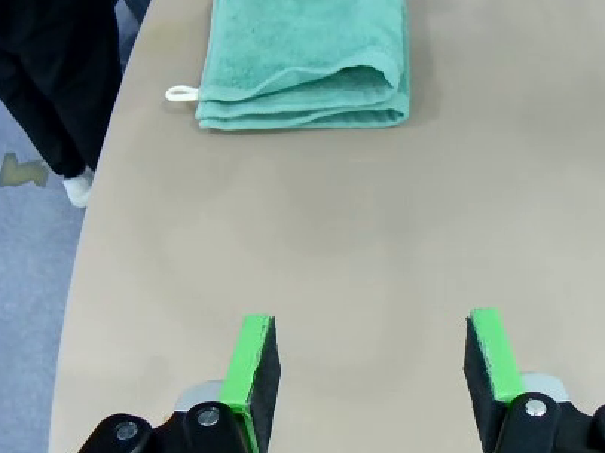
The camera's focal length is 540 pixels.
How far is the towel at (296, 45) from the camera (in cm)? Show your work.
Actual size ≈ 17.0 cm
Edges: (208, 47), (408, 43)
Size in pixels = √((408 - 208)² + (47 - 43)²) = 200 px
Depth = focal length × actual size / size in pixels = 540 × 17.0 / 200 = 45.9 cm
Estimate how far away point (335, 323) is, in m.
0.37
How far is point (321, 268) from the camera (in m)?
0.38
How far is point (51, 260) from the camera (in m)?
1.29
